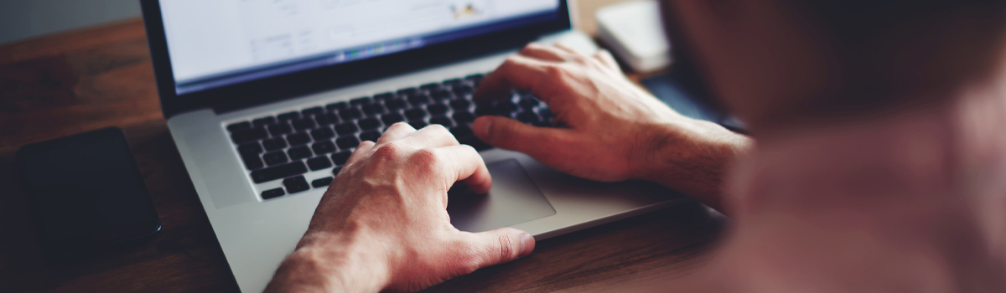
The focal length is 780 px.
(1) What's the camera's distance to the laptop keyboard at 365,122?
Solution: 62.7 centimeters
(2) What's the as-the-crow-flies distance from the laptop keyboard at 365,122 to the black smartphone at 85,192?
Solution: 20.4 centimeters
